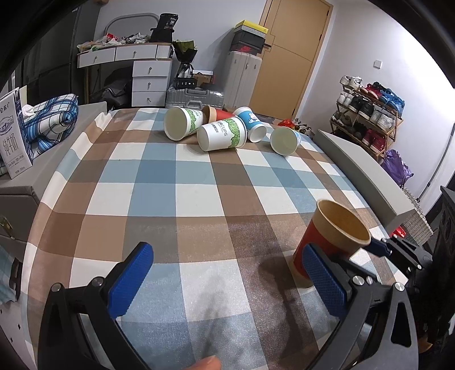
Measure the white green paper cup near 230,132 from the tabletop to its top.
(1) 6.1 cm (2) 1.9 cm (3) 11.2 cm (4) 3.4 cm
(1)

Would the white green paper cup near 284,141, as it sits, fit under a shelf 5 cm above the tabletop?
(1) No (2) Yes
(1)

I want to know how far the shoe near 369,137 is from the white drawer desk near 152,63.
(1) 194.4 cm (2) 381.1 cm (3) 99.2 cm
(1)

